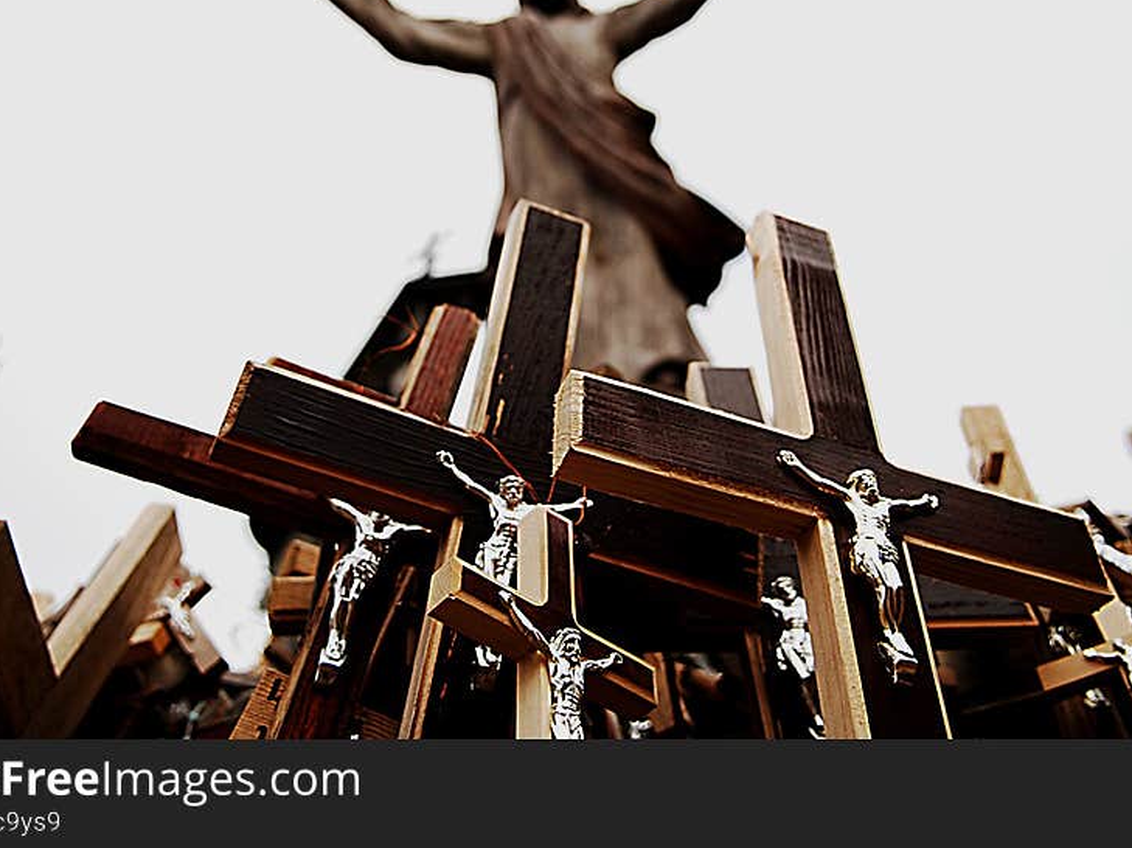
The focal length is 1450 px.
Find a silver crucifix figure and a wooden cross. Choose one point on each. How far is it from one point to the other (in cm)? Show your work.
Silver crucifix figure: pixel (875, 552), depth ≈ 56.4 cm
Wooden cross: pixel (788, 503), depth ≈ 57.2 cm
Gap across the image ≈ 3.7 cm
Depth gap = 57.2 - 56.4 = 0.8 cm
Straight-line distance = √(gap across the image² + depth gap²) = √(3.7² + 0.8²) = 3.8 cm
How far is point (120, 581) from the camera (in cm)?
77.7
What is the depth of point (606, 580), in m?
0.62
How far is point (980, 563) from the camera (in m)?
0.61
